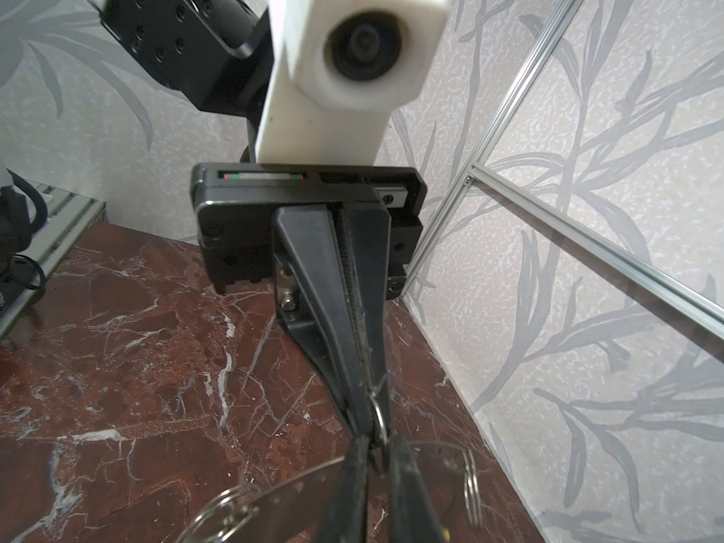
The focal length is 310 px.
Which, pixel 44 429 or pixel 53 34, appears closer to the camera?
pixel 44 429

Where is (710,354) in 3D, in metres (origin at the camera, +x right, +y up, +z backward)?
(0.466, -0.103, -0.390)

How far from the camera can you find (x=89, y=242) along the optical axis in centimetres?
53.0

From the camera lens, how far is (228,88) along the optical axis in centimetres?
17.6

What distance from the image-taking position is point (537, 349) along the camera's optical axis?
58.5cm

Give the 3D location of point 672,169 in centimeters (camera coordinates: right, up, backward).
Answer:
(48.9, 15.0, -46.5)

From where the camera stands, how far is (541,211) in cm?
59.7

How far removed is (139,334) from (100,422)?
0.406ft

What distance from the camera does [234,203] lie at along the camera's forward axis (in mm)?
113

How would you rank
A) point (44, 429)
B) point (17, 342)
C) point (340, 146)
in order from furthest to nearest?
point (17, 342) → point (44, 429) → point (340, 146)

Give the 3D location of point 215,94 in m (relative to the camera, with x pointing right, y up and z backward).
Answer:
(-0.080, 0.090, -0.173)

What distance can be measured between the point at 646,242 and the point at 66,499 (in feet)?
2.543

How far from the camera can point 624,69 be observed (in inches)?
21.69

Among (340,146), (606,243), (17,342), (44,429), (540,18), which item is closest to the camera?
(340,146)

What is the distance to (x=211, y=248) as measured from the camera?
0.407 ft

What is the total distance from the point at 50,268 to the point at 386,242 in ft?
1.835

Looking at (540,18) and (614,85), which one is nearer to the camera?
(614,85)

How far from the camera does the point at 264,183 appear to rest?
0.407 ft

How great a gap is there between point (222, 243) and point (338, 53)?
76 millimetres

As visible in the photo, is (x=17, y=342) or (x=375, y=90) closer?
(x=375, y=90)

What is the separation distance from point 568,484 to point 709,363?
26.9cm

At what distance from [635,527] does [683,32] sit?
2.375 ft

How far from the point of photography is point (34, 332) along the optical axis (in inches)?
14.94
